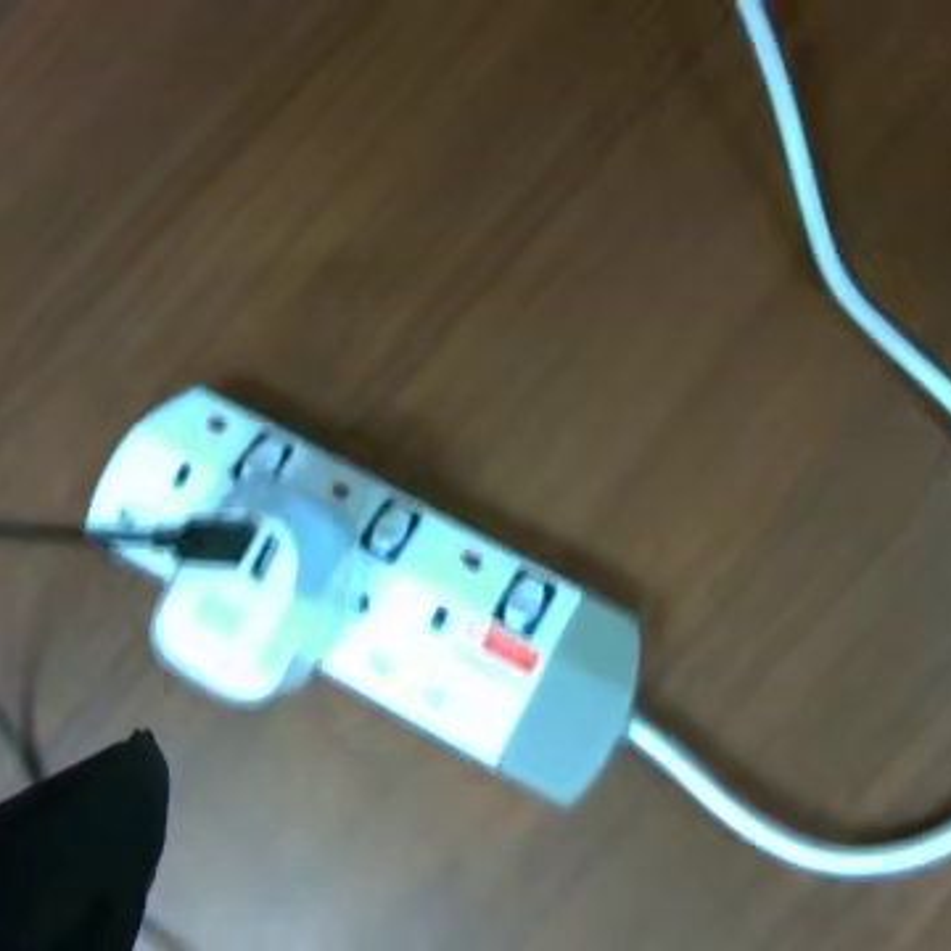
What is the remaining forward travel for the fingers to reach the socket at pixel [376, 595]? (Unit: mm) 180
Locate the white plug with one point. [231, 635]
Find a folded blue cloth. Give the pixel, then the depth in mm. no folded blue cloth in view
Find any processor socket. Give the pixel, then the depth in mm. no processor socket in this image
